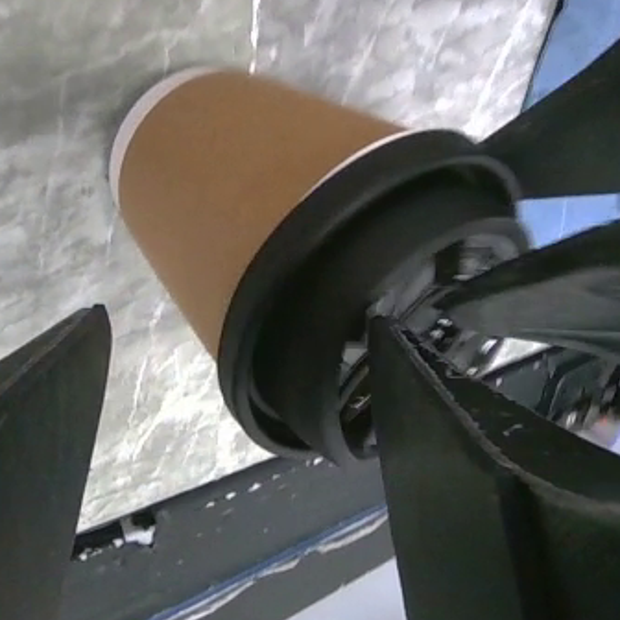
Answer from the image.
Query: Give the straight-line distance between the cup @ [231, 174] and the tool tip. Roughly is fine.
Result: approx. 0.04 meters
